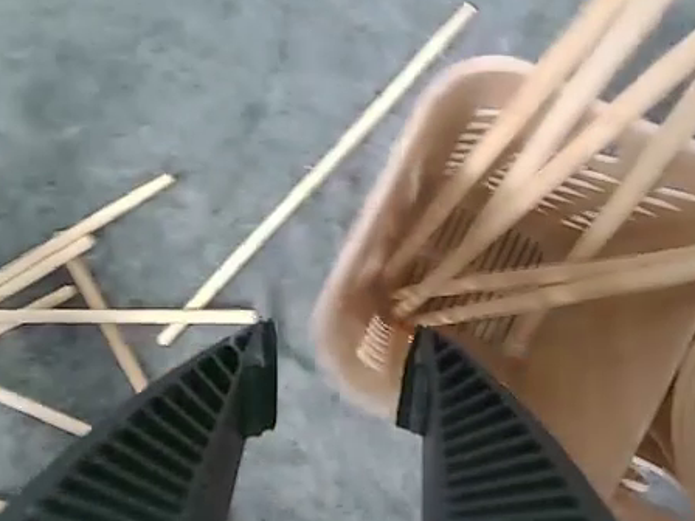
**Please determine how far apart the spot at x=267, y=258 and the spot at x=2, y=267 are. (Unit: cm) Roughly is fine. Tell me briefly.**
roughly 13 cm

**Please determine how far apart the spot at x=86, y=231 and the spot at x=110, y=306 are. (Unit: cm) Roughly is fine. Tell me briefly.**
roughly 4 cm

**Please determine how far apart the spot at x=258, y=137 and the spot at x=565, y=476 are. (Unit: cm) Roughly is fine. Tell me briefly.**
roughly 24 cm

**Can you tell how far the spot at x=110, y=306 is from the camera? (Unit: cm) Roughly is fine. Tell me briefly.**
Around 32 cm.

